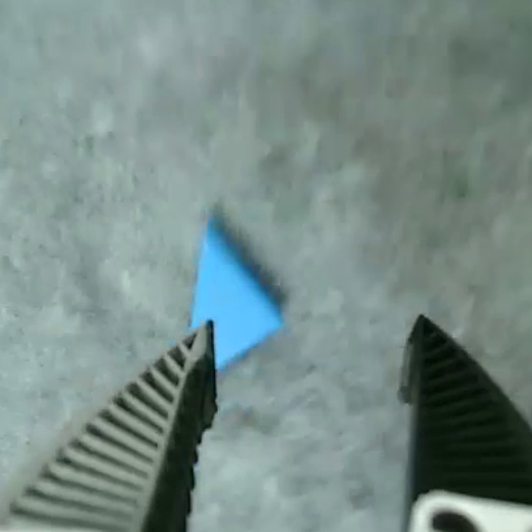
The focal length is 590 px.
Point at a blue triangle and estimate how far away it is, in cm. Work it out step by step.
Position in the image: (235, 296)
Edge pixels: (193, 311), (250, 271)
Size in the image = √((250 − 193)² + (311 − 271)²) = 70 px
Actual size ≈ 1.9 cm
Depth = focal length × actual size / size in the image = 590 × 1.9 / 70 = 16.0 cm
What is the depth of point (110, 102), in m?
0.146
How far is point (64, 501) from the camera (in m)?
0.081
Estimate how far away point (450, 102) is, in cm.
14.9
